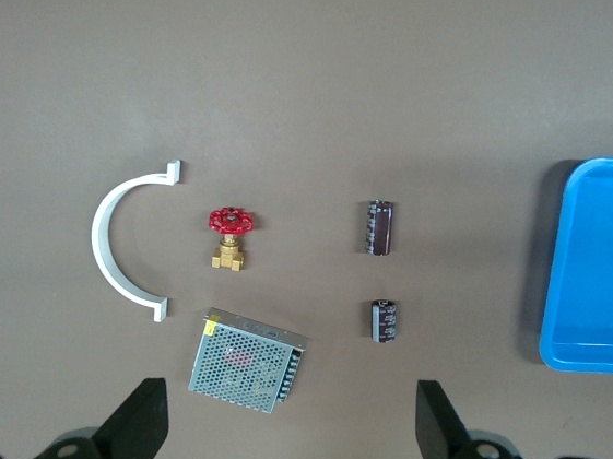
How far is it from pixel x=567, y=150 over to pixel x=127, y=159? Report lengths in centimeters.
52.4
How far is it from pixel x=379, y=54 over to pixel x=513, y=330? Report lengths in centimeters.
38.3
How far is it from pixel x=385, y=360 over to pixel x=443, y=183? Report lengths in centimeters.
24.0
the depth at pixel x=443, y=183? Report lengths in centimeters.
50.6
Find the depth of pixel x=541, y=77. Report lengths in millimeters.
480
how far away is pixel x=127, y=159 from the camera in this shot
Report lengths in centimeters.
51.3
